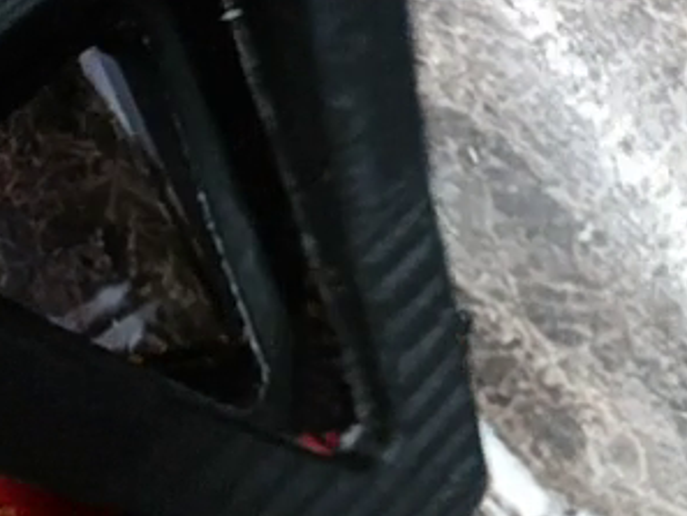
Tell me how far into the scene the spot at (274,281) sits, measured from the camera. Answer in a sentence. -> From the lens, the spot at (274,281) is about 3.0 in away.
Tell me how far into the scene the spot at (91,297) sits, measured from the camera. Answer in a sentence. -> From the lens, the spot at (91,297) is about 4.3 in away.
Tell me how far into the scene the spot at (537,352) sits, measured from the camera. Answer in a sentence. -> From the lens, the spot at (537,352) is about 4.0 in away.
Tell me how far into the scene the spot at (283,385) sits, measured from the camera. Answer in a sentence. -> From the lens, the spot at (283,385) is about 3.2 in away.
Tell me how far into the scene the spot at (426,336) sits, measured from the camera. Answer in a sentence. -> From the lens, the spot at (426,336) is about 2.7 in away.
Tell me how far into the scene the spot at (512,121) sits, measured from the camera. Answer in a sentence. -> From the lens, the spot at (512,121) is about 4.1 in away.
